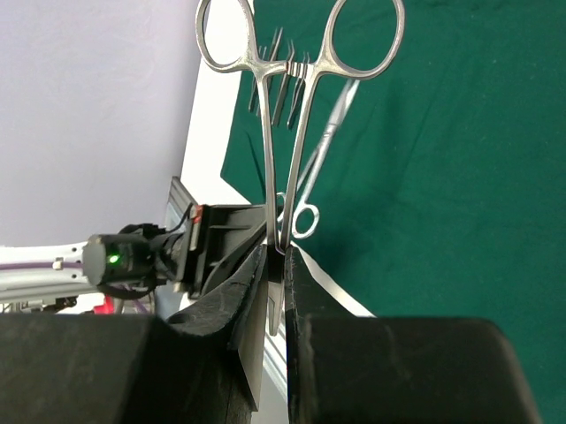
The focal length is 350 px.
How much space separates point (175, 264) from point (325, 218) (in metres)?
0.181

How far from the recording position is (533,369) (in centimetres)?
24.4

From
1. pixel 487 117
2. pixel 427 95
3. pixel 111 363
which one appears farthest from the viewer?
pixel 427 95

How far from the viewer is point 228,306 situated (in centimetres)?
8.3

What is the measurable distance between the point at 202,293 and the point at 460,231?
0.246 meters

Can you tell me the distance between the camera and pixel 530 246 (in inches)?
9.68

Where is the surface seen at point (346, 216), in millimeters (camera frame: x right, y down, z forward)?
(64, 8, 395)

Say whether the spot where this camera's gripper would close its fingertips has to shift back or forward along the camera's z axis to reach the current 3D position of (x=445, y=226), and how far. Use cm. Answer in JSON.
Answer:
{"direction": "forward", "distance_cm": 14.9}

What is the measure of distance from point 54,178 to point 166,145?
0.829ft

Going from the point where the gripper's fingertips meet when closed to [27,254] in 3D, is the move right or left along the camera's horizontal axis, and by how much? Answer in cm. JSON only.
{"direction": "left", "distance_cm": 32.6}

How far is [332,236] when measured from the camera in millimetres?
412

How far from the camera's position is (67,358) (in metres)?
0.031

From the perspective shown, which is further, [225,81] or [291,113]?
[225,81]

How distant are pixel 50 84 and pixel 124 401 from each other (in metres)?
0.844

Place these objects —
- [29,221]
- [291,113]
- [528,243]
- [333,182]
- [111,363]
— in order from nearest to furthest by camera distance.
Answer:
[111,363]
[528,243]
[333,182]
[291,113]
[29,221]

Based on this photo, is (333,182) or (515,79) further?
(333,182)

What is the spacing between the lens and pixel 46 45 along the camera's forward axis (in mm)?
655

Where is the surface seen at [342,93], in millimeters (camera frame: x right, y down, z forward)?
(61, -134, 399)

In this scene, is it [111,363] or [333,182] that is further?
[333,182]

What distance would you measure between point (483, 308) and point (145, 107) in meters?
0.775

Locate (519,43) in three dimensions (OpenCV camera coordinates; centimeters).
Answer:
(16.8, -12.2, 25.2)

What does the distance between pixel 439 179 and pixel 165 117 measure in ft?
2.296

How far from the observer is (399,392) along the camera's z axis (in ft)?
0.096

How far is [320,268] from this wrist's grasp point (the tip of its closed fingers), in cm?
28.8

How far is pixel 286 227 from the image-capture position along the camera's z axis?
13.5cm

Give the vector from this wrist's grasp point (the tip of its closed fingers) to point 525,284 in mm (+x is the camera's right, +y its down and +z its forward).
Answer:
(175, 35, 99)

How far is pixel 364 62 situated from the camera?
0.373 metres
